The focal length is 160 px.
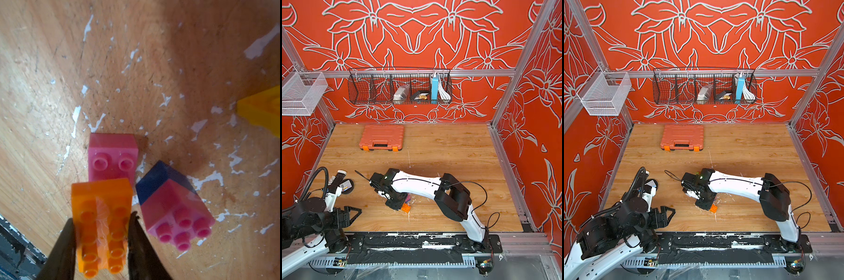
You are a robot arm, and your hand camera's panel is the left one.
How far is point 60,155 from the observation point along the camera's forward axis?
0.361 ft

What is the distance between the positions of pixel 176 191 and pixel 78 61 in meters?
0.10

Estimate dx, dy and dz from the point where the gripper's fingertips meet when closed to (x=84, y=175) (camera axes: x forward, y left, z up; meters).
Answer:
(0.030, 0.024, 0.022)

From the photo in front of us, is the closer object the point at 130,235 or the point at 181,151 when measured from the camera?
the point at 130,235

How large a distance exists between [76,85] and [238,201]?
6.78 inches

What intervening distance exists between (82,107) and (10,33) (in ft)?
0.18

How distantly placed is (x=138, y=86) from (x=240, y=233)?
0.619 feet

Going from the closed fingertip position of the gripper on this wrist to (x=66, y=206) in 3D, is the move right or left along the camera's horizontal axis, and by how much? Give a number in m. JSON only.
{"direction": "left", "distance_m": 0.046}

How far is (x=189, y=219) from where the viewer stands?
0.10 meters

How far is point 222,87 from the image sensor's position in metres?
0.12

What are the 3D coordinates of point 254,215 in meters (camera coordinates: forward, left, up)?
(0.186, -0.107, -0.069)

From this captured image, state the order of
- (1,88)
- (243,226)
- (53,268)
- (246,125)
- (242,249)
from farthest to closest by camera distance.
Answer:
(242,249) → (243,226) → (246,125) → (1,88) → (53,268)

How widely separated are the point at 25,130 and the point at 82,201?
0.07m

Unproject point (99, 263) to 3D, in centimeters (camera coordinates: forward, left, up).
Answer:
(9.2, 2.5, -6.9)

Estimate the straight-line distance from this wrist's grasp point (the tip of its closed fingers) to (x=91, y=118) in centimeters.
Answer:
6.4

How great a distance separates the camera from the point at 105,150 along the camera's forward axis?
9.5cm

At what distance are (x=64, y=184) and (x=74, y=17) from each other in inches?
4.36

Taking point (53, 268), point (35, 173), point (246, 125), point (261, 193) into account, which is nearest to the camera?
point (53, 268)

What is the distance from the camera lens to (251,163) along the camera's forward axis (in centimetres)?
15.2

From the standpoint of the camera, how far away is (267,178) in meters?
0.16

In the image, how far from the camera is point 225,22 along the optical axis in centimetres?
9.8

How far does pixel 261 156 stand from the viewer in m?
0.15

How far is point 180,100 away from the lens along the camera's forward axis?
11.2cm

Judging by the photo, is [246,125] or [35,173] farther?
[246,125]

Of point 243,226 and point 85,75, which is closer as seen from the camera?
point 85,75

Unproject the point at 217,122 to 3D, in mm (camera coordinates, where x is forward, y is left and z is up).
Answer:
(126, -51, 12)

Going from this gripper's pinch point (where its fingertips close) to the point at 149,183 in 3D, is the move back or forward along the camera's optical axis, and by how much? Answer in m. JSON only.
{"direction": "forward", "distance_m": 0.033}
